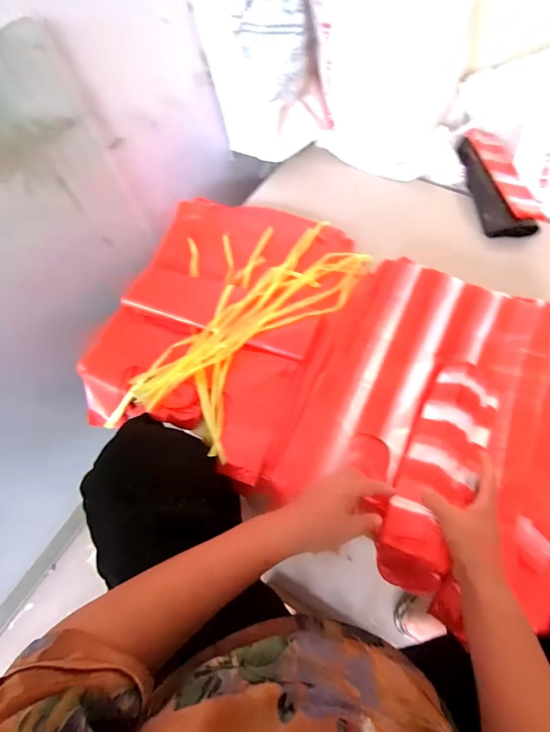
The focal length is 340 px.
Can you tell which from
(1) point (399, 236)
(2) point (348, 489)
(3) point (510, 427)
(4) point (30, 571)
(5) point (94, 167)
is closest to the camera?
(2) point (348, 489)

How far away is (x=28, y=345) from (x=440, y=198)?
3.109ft

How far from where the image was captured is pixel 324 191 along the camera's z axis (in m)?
0.843

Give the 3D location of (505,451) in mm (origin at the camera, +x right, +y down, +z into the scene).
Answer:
(351, 131, 498)

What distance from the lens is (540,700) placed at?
28.8 centimetres

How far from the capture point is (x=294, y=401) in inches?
22.73

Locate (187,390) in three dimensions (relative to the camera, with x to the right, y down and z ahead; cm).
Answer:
(-14.3, 4.4, 57.9)

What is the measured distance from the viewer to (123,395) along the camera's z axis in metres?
0.626

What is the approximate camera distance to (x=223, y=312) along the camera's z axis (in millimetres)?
643

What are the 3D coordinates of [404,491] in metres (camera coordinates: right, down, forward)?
(0.180, 0.175, 0.455)

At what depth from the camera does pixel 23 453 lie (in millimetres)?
849

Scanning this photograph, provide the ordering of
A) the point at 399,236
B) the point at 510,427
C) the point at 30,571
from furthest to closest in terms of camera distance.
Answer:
the point at 30,571 > the point at 399,236 > the point at 510,427

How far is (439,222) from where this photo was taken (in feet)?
2.553

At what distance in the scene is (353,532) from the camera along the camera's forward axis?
377 millimetres

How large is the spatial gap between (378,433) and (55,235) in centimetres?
62.5

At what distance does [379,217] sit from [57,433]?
95.3 centimetres

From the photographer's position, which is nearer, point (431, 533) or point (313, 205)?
point (431, 533)

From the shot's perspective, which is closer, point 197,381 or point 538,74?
point 197,381

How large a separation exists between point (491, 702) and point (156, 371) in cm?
60.8

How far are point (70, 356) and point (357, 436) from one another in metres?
0.658

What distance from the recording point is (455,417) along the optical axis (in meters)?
0.485

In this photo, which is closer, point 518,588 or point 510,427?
point 518,588

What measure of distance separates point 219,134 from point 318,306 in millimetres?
512
